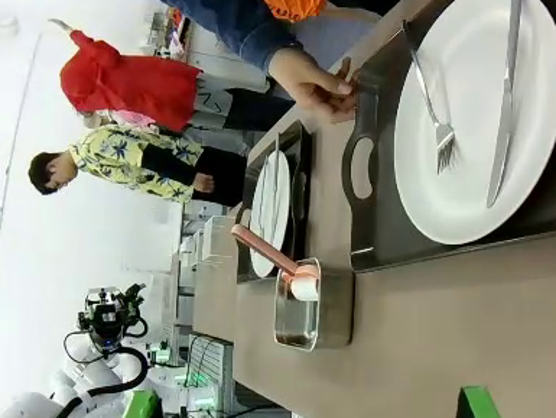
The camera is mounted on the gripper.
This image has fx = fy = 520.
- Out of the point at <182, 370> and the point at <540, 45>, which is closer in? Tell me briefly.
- I'd say the point at <540, 45>.
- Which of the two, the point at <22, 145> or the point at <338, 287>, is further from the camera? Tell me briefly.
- The point at <22, 145> is the farther one.
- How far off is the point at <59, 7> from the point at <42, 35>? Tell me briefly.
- 1.2 feet
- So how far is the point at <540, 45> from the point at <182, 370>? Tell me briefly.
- It comes to 11.1 feet.
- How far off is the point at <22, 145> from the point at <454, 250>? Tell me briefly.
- approx 16.2 feet
